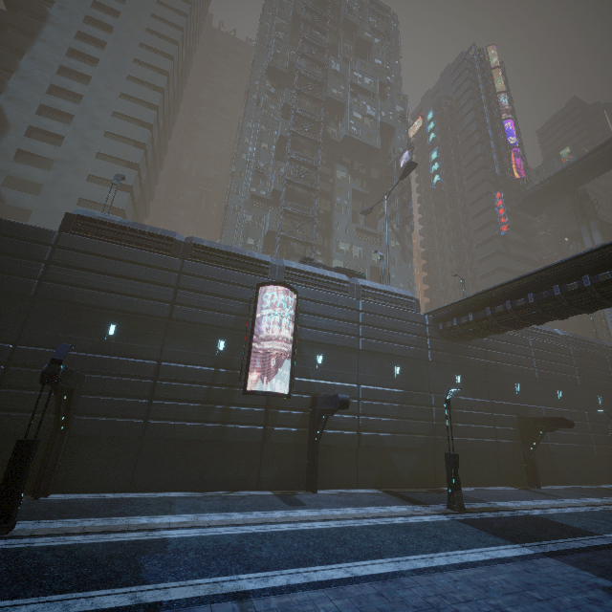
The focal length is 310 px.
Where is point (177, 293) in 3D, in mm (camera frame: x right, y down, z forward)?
(-7218, -724, 17172)

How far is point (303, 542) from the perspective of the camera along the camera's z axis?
966 cm

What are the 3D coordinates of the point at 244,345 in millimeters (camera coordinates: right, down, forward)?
(-3559, 2290, 17656)

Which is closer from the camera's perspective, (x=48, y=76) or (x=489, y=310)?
(x=489, y=310)

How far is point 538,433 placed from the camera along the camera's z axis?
902 inches

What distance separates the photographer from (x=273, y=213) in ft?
120

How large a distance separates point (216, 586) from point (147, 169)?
1705 inches

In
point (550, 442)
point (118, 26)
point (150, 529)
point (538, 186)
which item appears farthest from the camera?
point (538, 186)

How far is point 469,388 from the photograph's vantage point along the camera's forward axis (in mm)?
23672

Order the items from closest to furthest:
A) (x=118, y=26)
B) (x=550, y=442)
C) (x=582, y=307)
1. (x=582, y=307)
2. (x=550, y=442)
3. (x=118, y=26)

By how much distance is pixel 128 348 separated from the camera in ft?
51.3

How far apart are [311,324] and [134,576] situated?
14.4 metres

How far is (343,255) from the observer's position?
134 ft

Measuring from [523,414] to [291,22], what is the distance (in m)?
65.5

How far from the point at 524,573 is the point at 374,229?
4517cm

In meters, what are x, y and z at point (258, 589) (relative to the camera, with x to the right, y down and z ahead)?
(-1.07, 6.39, 6.89)

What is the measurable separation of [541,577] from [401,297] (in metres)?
17.6

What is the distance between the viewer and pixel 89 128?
32562 millimetres

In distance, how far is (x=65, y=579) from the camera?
675cm

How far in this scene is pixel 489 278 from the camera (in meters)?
50.6

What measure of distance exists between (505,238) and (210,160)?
66.7m

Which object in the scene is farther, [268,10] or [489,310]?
[268,10]

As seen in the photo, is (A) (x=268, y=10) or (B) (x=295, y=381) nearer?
(B) (x=295, y=381)
